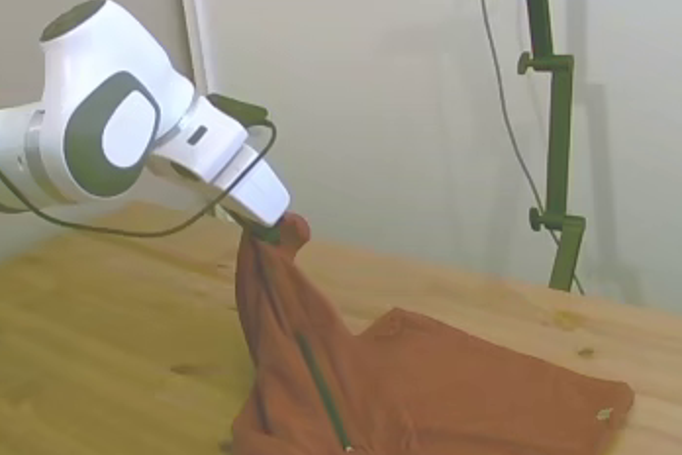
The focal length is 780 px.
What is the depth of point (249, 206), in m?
0.72
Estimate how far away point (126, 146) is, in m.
0.65
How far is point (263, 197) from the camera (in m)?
0.73
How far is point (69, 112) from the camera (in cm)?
63.5
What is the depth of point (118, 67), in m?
0.68
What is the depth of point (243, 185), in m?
0.72
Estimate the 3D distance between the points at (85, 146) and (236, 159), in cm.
15.4
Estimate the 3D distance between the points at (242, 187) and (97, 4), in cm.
20.9
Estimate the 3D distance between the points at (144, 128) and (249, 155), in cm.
11.0
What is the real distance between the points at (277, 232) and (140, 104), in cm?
27.4
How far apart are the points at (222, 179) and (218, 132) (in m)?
0.04
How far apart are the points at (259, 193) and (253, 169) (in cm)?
2.3
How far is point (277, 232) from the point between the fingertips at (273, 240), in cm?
1.6
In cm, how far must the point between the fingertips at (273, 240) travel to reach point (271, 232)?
2.1
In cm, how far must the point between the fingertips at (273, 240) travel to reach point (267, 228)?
3.0
